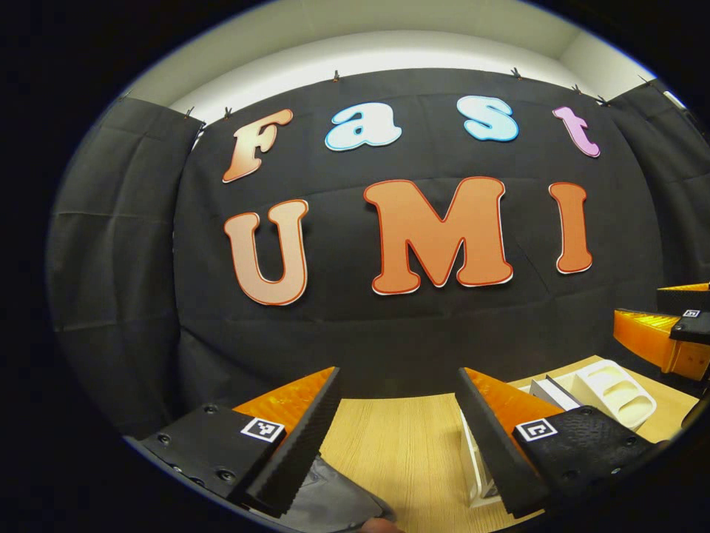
- Guess how far the light wooden counter at pixel (x=397, y=444) is from the lens. Reply in plain English.
- The picture puts the light wooden counter at pixel (x=397, y=444) at a depth of 42.2 centimetres.
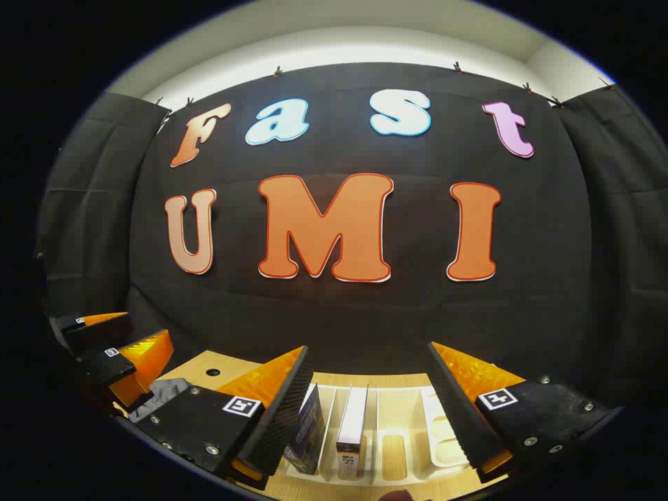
- Guess how far the spot at pixel (x=199, y=268) is from the lens. Reply in plain English.
- The picture puts the spot at pixel (x=199, y=268) at a depth of 67.7 centimetres.
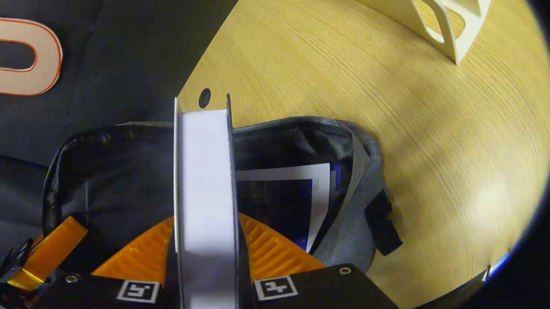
- Guess how far the grained worktop at pixel (x=353, y=91) is from the lens. Reply in plain English.
- The picture puts the grained worktop at pixel (x=353, y=91) at a depth of 31.4 centimetres.
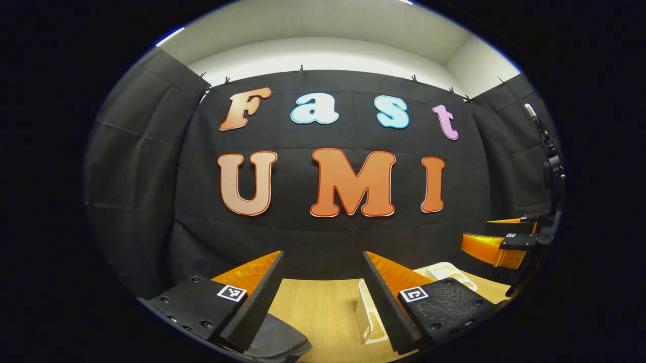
- Guess how far the spot at pixel (x=274, y=159) is from the lens. Reply in plain English.
- The picture puts the spot at pixel (x=274, y=159) at a depth of 70.8 centimetres.
